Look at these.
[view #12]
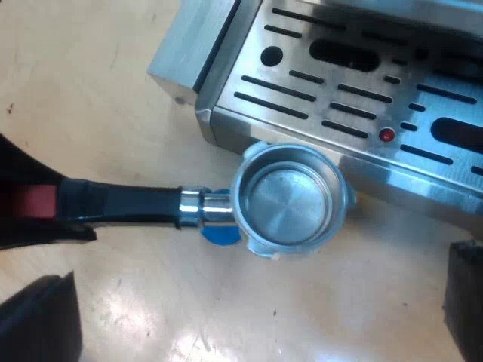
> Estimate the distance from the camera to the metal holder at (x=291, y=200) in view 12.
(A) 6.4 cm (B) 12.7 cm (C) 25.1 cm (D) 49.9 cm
(C)
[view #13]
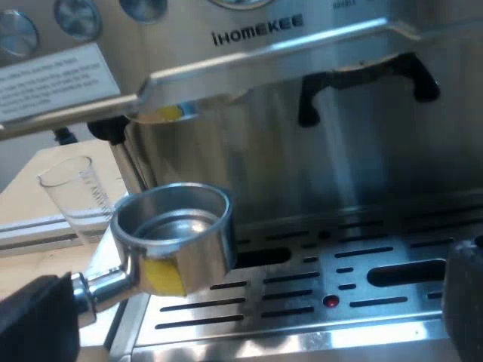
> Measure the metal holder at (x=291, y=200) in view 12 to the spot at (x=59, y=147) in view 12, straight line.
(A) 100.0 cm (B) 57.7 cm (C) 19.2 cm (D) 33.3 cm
(D)
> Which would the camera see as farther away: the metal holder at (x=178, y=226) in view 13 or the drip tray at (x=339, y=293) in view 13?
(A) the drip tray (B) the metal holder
(A)
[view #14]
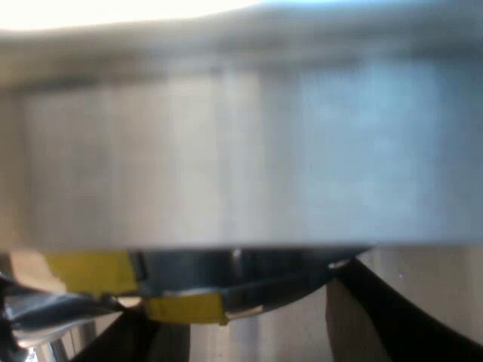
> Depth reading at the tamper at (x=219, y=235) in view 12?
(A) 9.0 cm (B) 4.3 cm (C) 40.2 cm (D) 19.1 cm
(C)
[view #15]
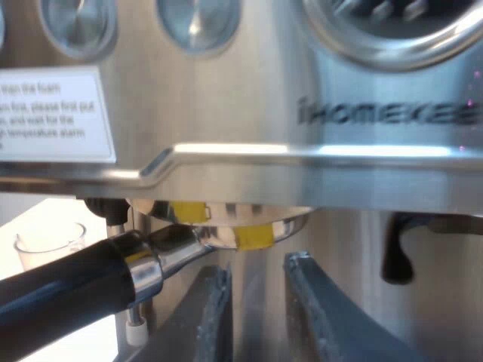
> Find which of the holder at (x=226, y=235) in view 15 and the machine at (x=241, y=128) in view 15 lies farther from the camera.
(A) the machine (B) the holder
(B)
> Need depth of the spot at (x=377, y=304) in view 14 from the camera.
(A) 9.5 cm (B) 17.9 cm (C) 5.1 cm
(A)
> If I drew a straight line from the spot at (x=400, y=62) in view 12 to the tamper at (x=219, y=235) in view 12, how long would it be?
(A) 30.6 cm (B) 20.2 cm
(B)
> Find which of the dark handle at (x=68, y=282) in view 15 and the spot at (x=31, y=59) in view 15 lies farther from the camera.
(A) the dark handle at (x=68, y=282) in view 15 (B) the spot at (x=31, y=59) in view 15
(A)
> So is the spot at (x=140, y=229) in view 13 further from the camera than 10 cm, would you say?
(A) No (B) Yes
(B)
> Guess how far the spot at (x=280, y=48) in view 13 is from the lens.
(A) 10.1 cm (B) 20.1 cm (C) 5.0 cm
(B)
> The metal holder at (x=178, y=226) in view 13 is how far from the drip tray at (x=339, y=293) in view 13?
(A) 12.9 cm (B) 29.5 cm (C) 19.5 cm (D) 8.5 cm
(A)
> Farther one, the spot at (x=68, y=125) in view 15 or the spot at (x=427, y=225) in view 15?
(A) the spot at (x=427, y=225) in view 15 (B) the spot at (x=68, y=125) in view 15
(A)
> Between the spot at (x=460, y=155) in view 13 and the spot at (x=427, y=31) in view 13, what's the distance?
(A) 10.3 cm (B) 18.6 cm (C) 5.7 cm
(B)
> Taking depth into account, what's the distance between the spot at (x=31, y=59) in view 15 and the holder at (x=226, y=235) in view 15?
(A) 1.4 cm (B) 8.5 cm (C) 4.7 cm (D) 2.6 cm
(B)
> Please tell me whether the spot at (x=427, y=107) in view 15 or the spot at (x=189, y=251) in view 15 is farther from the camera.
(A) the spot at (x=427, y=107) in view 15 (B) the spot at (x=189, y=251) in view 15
(B)
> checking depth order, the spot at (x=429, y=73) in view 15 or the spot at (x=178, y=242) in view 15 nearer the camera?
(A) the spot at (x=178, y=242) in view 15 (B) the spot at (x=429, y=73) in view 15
(B)
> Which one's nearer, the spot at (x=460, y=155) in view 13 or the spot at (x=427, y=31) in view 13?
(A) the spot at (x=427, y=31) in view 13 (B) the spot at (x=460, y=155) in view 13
(A)
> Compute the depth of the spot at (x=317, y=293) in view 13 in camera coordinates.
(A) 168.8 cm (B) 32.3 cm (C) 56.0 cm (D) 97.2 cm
(B)
